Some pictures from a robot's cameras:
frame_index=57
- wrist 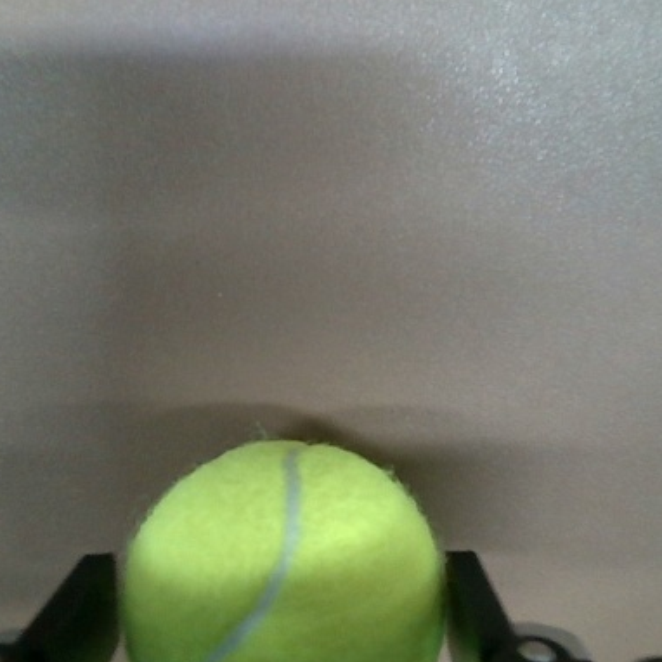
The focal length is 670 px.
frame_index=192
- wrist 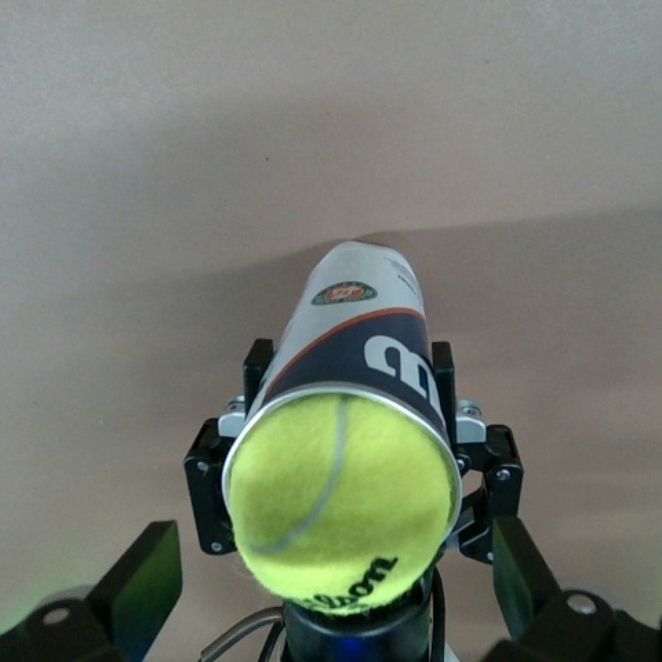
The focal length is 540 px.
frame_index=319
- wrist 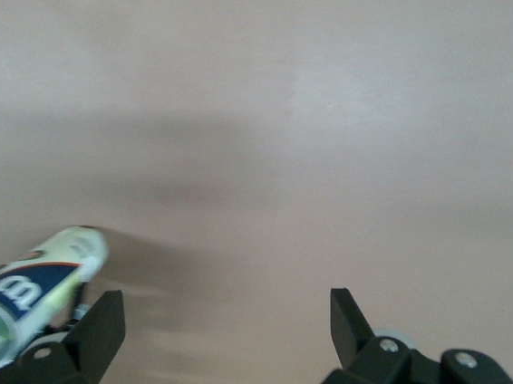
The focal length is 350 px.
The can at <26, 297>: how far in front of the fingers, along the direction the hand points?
16.5 cm
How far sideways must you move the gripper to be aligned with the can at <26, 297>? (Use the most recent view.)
20.4 cm left
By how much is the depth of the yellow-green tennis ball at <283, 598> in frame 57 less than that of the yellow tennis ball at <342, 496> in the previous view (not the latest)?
4.2 cm
